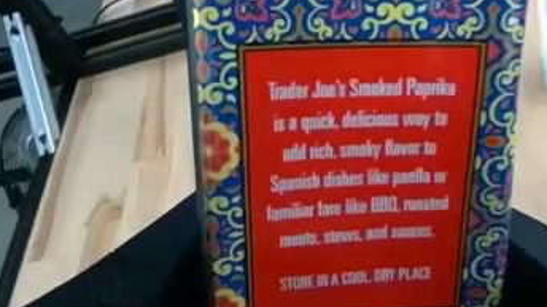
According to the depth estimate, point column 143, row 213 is 0.468 m from the camera.
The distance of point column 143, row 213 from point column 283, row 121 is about 0.424 m.
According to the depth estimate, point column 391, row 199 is 0.067 m from the camera.
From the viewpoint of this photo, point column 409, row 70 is 0.063 m away.
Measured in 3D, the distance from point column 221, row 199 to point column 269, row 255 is 0.010 m.
